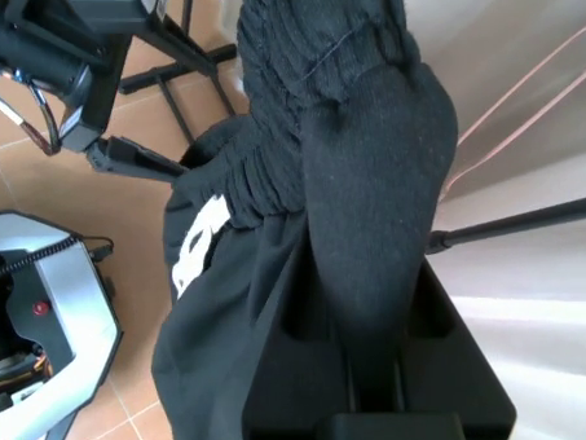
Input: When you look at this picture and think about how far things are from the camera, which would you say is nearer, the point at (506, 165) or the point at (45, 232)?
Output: point at (506, 165)
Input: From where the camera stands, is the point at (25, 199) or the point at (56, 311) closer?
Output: point at (56, 311)
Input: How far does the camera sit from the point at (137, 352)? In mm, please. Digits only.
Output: 1225
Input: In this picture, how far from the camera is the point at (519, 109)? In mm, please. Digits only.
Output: 657
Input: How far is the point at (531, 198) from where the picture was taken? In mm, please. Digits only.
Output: 696
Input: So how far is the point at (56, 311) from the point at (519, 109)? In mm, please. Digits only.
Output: 1025
